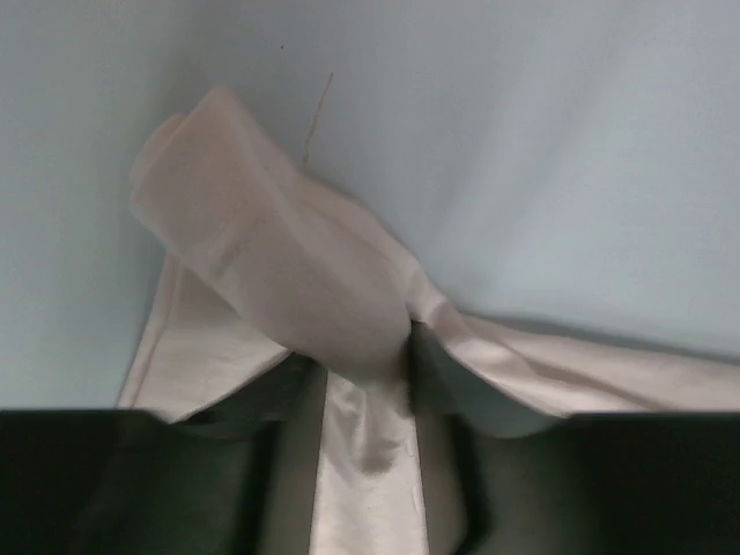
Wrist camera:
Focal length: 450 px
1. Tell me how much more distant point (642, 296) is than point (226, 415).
~9.2 cm
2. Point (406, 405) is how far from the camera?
~15.5 cm
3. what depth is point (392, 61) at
~12.4 cm
